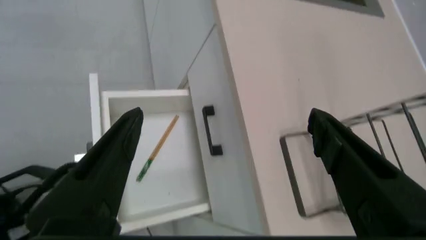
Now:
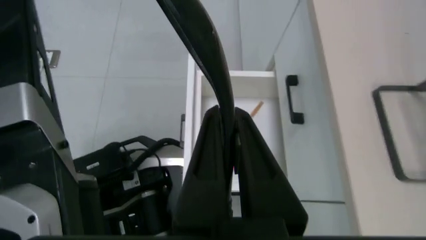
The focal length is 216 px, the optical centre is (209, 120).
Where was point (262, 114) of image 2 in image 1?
[178, 129]
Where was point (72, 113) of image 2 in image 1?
out of view
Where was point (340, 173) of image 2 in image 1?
[260, 219]
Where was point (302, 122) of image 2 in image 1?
[221, 154]
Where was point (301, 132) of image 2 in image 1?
[220, 162]
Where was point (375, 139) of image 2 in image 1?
[283, 182]
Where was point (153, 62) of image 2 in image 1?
[36, 63]
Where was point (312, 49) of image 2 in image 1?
[227, 88]
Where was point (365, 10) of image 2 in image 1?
[269, 55]
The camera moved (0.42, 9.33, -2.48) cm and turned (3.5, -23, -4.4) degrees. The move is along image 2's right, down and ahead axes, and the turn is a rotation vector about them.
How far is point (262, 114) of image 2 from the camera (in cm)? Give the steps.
Match in image 1: (178, 129)
Lens distortion: small
Without the rotation = (178, 129) rotated by (-3.5, 23, 4.4) degrees = (265, 144)
Disparity in y = 144 − 114 = 30 px
Pixels from centre = 144 − 120 = 24 px
Depth = (focal length × move down − pixels from centre × move ahead) / disparity = (216 × 9.33 − 24 × (-2.48)) / 30 = (2015.28 − (-59.52)) / 30 = 2074.8 / 30 = 69.2 cm
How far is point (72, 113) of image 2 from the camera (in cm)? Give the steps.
Match in image 1: out of view, so can't triangulate
Estimated depth ≈ 109.9 cm
